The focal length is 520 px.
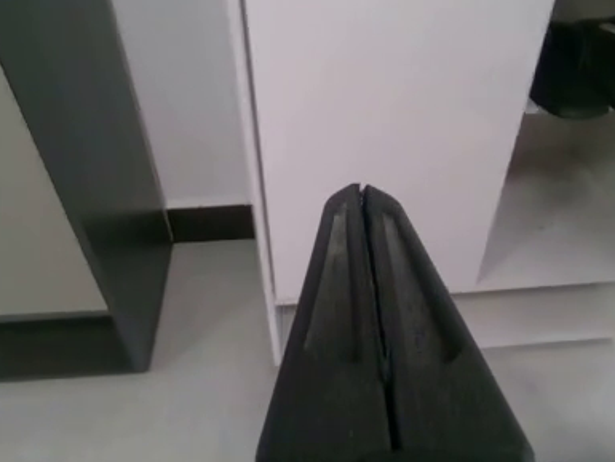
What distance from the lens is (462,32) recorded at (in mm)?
385

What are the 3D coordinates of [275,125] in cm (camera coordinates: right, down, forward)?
(-2.6, -8.6, 42.4)

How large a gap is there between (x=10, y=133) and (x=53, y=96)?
1.95 inches

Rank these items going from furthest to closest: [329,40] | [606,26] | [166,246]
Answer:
1. [166,246]
2. [606,26]
3. [329,40]

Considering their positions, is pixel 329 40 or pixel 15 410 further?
pixel 15 410

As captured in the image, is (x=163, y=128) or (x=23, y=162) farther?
(x=163, y=128)

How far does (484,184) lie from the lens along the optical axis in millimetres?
485

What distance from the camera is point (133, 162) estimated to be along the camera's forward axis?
64.0 centimetres

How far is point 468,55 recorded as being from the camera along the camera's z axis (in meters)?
0.397

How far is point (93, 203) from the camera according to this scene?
0.510 metres

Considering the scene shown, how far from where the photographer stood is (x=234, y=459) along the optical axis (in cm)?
57.0

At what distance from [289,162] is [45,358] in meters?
0.413

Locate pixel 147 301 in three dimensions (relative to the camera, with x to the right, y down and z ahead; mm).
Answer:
(-203, 89, 665)

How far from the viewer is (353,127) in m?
0.430

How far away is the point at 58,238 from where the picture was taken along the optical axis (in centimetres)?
48.6

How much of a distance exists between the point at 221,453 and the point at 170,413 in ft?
0.263

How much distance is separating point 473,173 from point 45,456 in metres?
0.543

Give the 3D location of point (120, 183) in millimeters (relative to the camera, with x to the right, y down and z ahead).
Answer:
(-211, -54, 591)

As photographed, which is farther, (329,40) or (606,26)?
(606,26)

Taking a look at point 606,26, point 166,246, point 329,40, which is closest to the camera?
point 329,40

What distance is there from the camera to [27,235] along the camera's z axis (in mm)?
481

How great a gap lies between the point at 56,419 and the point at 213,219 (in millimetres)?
333

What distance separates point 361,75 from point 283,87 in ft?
0.201
